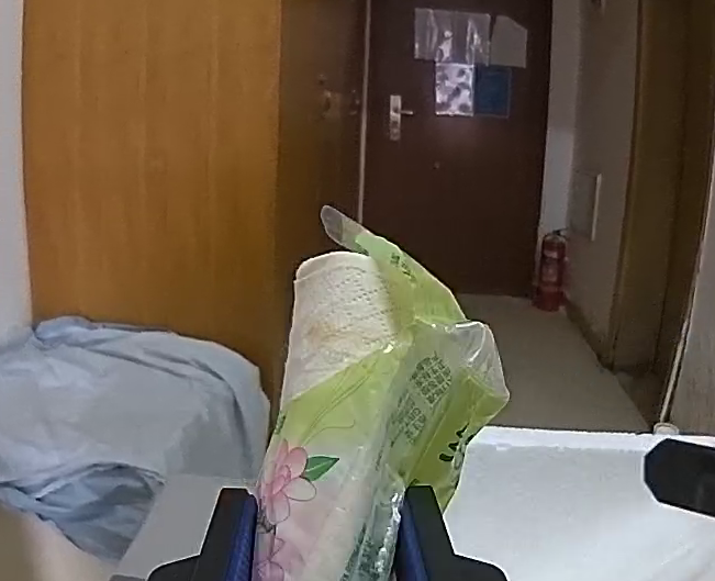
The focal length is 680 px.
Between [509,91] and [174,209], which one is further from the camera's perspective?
[509,91]

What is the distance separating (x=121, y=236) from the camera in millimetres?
1420

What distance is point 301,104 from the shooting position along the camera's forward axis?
5.273ft

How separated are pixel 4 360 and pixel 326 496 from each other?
1408 millimetres

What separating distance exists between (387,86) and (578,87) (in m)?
1.10

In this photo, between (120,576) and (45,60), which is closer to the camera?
(120,576)

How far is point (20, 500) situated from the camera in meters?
0.98

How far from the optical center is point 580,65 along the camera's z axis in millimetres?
3562

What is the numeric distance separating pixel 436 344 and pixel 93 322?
1493mm

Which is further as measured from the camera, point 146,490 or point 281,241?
point 281,241

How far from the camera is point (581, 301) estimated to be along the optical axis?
3.45 m

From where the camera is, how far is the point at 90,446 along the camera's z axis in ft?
3.41

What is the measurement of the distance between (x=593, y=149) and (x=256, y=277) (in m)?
2.50

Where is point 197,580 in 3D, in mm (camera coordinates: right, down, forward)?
(-23, 41, 88)

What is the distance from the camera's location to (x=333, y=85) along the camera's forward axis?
2.29 metres

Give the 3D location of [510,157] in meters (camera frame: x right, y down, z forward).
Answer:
(0.881, -0.768, 3.786)

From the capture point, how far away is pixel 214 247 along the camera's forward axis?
4.626 feet

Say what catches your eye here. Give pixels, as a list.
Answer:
- foam box (593,556)
